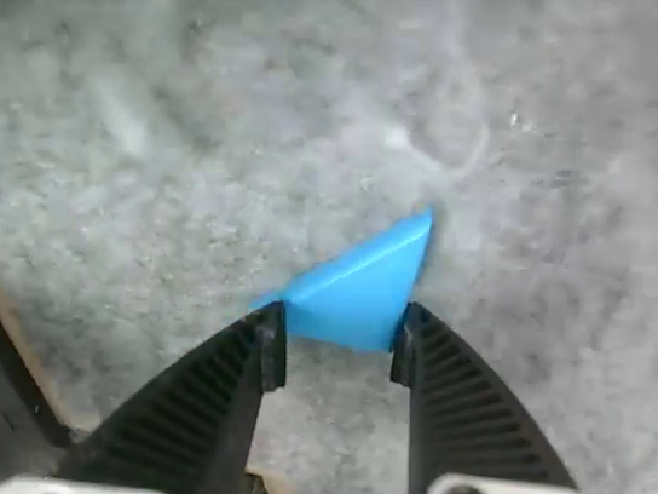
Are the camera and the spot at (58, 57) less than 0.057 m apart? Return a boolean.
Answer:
False
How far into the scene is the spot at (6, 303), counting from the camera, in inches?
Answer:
5.1
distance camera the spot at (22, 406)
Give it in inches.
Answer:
5.6
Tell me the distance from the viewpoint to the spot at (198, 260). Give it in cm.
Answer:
12.5
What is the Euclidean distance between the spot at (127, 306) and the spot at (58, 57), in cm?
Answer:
5.8
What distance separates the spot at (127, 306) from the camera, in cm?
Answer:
13.1
